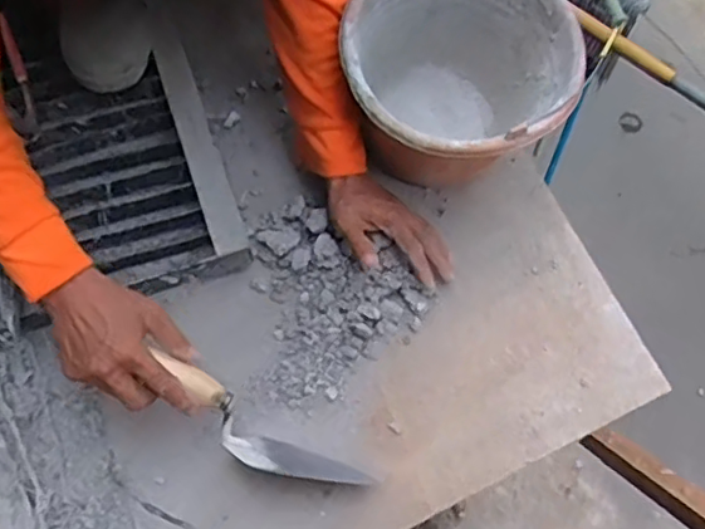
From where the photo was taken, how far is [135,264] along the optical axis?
2.818 feet

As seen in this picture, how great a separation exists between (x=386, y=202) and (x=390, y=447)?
0.911ft

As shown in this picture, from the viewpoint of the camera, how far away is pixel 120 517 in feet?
2.447

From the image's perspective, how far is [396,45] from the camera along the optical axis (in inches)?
36.46

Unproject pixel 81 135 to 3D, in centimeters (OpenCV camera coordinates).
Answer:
(-33.5, -16.1, 91.1)

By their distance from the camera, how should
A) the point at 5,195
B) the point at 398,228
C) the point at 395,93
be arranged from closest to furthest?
the point at 5,195, the point at 398,228, the point at 395,93

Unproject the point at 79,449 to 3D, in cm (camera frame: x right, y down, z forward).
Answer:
(-28.4, 19.3, 77.3)

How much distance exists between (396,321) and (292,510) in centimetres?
24.0

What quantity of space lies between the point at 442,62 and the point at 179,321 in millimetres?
477

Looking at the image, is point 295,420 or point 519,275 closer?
point 295,420

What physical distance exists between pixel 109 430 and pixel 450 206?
0.477 metres

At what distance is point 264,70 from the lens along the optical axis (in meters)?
0.989

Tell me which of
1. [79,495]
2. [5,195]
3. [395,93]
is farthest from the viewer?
[395,93]

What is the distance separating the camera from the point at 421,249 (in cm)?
83.4

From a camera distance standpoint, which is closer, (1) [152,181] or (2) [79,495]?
(2) [79,495]

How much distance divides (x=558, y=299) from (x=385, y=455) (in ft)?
0.952

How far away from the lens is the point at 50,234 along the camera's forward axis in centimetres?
68.4

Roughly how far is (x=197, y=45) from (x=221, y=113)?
10.2 cm

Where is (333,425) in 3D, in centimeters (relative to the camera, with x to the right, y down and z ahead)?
(-2.0, 18.0, 80.7)

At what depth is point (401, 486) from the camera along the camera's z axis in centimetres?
77.0

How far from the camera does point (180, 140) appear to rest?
2.901 feet

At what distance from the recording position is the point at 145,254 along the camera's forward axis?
0.856 metres
